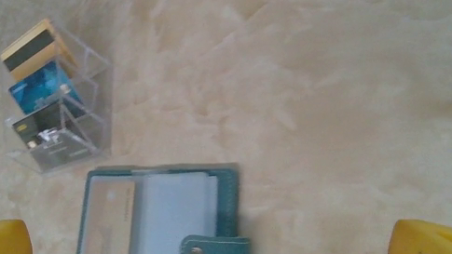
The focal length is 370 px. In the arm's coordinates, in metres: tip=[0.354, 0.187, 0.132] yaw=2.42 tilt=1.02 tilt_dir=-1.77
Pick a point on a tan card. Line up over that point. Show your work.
Tan card: pixel (111, 232)
Spot straight below the gripper: (364, 240)
Offset right in the image ≈ -0.186 m
Offset up in the image ≈ 0.010 m
Image right, in the arm's axes = (cos(yaw), sin(yaw)) = (cos(2.42), sin(2.42)) = (-0.751, 0.661)
Image up, in the arm's axes = (-sin(yaw), cos(yaw)) = (-0.661, -0.751)
Move = offset right * image right + offset up * image up = -0.186 * (-0.751, 0.661) + 0.010 * (-0.661, -0.751) = (0.133, -0.130) m
New position = tip + move = (0.354, 0.187) + (0.133, -0.130) = (0.487, 0.057) m
Distance to move = sqrt(0.133^2 + (-0.130)^2) = 0.186 m
Lined up to begin with (within 0.02 m)? 0.186 >= 0.02, so no
